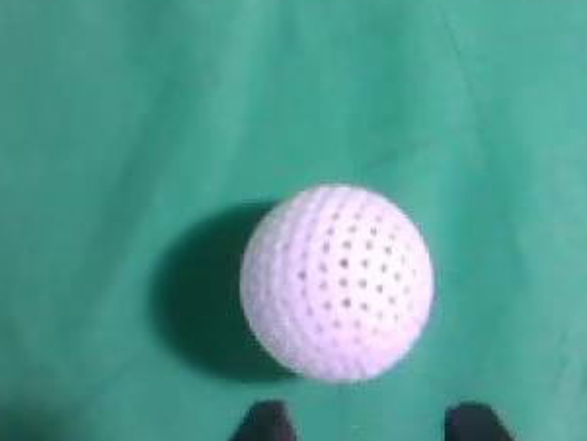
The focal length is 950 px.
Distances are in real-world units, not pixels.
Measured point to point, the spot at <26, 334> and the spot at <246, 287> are 2.4 inches apart.
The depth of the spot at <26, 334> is 9.1 inches.
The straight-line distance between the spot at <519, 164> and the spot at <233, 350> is 3.2 inches.
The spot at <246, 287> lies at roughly 7.9 inches from the camera.
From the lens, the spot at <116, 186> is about 9.1 inches away.
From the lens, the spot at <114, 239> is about 9.1 inches away.
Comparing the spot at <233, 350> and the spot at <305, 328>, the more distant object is the spot at <233, 350>.
